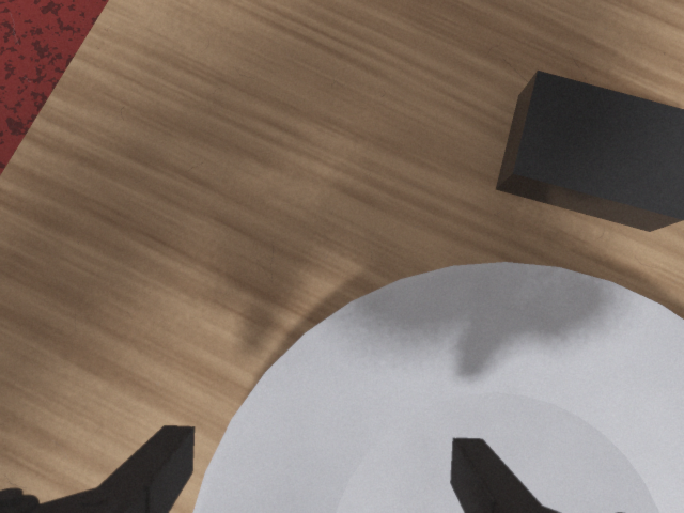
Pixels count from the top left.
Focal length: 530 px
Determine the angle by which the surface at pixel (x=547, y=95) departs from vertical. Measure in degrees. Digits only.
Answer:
90
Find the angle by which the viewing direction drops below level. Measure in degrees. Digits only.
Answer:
81
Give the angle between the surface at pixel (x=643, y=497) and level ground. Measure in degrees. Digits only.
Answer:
0
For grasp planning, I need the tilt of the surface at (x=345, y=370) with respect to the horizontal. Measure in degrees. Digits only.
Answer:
24
